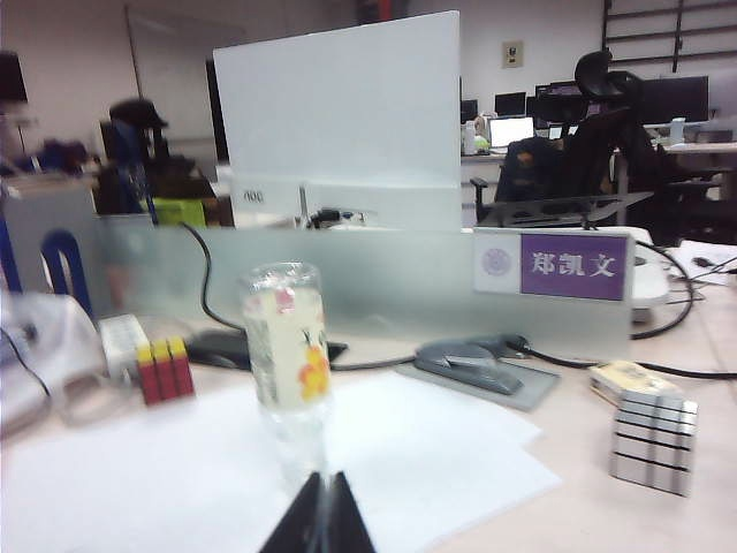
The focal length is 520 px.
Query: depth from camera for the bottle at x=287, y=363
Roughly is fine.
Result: 41 centimeters, roughly.
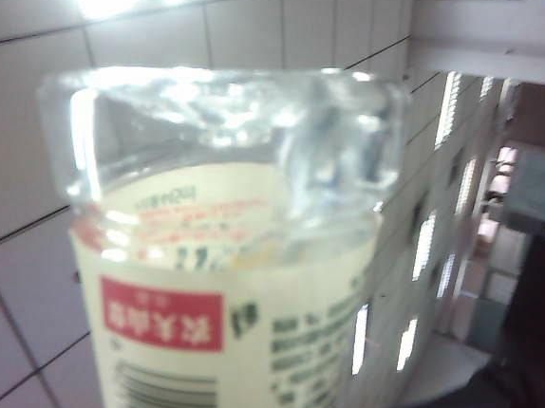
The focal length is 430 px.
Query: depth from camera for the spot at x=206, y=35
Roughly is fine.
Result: 184 centimeters, roughly.
